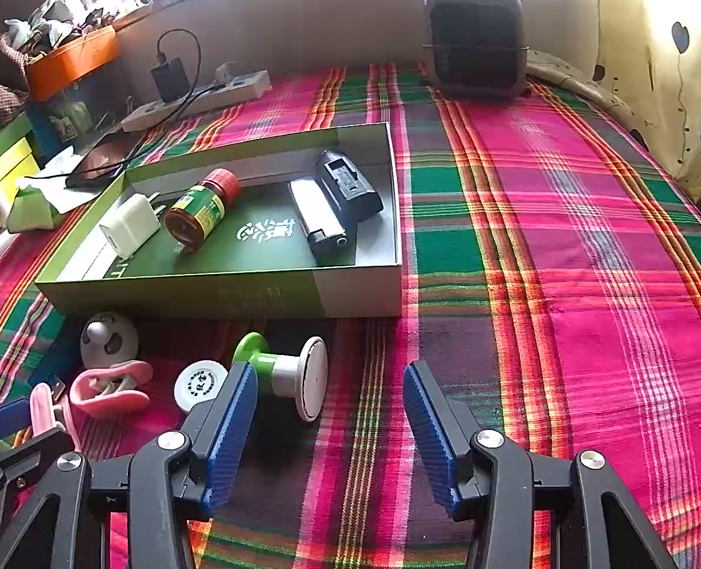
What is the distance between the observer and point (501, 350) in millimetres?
151

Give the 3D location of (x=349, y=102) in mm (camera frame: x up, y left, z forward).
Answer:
(204, -1, 370)

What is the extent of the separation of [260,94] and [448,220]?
0.384 meters

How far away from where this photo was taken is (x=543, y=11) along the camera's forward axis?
386mm

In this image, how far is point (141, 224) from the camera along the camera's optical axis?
0.232 m

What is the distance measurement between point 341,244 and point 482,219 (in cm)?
8.9

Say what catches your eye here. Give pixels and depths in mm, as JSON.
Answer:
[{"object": "green spool", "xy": [282, 367], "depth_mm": 133}, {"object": "small heater", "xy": [476, 41], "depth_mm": 304}]

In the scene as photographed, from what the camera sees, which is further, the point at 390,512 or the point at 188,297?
the point at 188,297

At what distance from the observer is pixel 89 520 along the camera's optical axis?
0.048 m

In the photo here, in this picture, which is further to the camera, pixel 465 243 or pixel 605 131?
pixel 605 131

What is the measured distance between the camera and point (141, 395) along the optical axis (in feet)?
0.472

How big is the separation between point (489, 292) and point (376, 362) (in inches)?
2.70

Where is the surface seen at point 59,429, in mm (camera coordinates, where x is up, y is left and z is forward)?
(-70, 136, 119)

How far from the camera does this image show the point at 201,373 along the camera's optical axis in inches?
5.62

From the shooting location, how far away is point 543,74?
39.0 centimetres

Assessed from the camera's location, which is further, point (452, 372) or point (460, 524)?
point (452, 372)

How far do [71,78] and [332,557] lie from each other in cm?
74.2

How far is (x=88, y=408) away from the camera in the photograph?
137 millimetres
